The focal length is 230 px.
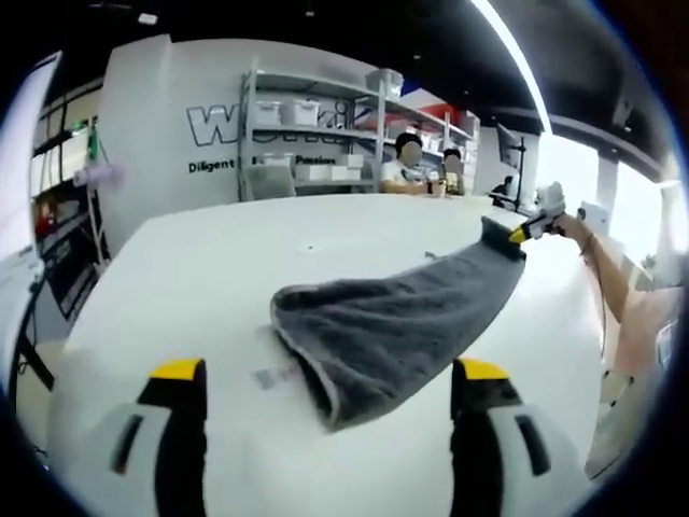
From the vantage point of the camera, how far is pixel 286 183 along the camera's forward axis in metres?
1.35

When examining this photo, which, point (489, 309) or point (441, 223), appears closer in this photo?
point (489, 309)

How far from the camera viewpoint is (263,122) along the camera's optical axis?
5.609 feet

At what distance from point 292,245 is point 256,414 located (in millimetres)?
369

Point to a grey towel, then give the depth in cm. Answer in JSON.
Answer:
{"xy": [388, 323], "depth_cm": 23.6}

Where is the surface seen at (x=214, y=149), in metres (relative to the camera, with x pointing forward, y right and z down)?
(1.925, -1.311, -1.155)

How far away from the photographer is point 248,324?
252mm

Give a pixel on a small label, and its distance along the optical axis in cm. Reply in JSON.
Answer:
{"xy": [269, 379], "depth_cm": 18.7}

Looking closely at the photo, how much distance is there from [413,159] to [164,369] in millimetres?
1919

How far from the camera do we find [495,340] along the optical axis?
0.23 meters

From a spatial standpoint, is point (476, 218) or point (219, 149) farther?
point (219, 149)

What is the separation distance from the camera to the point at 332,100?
8.131 ft

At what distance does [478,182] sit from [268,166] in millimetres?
5574

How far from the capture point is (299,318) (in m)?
0.25

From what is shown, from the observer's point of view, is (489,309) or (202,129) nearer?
(489,309)

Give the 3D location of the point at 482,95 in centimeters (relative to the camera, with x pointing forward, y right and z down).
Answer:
(299.9, 292.2, -333.1)

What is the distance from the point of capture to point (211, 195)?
2.08 m

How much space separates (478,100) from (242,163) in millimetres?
4807

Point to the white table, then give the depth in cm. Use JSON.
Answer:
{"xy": [205, 269], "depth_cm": 36.2}

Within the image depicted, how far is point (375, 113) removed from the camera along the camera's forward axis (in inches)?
111.63
